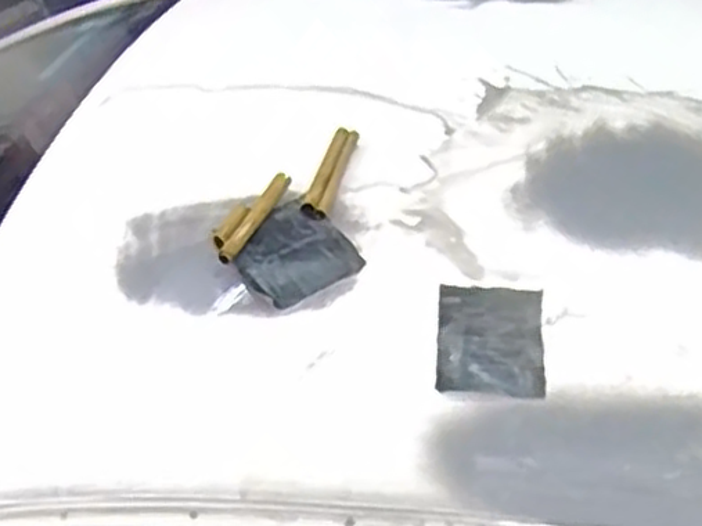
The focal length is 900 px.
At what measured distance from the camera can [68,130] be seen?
1133 millimetres

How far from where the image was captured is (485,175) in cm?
95.7

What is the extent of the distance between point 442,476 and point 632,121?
48.7 centimetres

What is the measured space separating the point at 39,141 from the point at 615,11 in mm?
790

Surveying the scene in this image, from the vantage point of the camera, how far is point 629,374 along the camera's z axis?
2.538 feet

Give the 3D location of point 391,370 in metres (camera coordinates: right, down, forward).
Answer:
(0.035, 0.094, 0.797)

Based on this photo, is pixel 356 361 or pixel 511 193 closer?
pixel 356 361

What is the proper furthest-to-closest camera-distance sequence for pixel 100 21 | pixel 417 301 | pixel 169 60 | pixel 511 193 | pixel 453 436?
pixel 100 21 > pixel 169 60 > pixel 511 193 > pixel 417 301 > pixel 453 436

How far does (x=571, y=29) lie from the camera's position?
3.848ft

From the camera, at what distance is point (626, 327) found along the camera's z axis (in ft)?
2.68

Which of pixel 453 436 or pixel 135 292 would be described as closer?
pixel 453 436

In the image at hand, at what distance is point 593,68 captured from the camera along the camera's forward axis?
1.10 m

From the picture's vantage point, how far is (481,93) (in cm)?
106.9

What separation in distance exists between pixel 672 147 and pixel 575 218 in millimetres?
156

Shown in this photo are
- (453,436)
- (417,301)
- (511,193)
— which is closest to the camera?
(453,436)

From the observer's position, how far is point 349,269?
0.87m

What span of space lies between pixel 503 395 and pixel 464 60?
52.9 centimetres

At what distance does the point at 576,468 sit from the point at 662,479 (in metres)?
0.07

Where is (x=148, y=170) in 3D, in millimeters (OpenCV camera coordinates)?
(-227, -103, 1012)

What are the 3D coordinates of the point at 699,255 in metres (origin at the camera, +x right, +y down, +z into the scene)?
(0.334, -0.007, 0.873)

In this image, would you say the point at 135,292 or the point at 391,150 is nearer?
the point at 135,292

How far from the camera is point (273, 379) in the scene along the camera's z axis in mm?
801

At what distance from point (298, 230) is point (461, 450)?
0.29 metres
